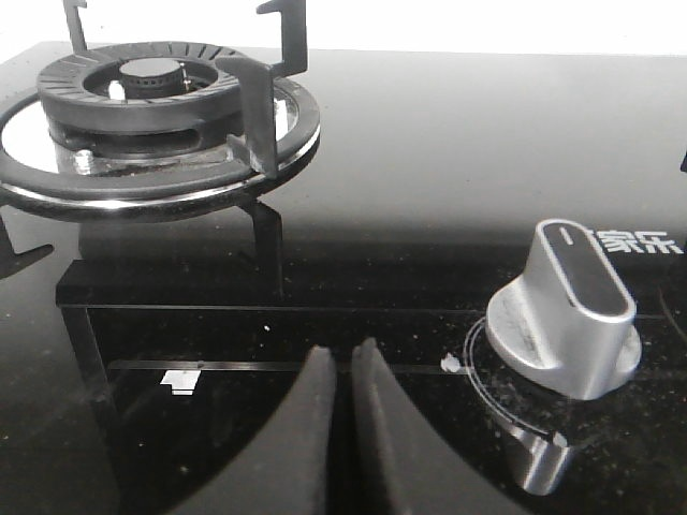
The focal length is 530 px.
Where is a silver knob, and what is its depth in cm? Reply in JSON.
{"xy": [565, 311], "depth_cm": 14.1}
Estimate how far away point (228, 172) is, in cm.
25.7
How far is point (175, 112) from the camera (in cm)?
26.7
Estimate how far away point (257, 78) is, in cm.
21.6
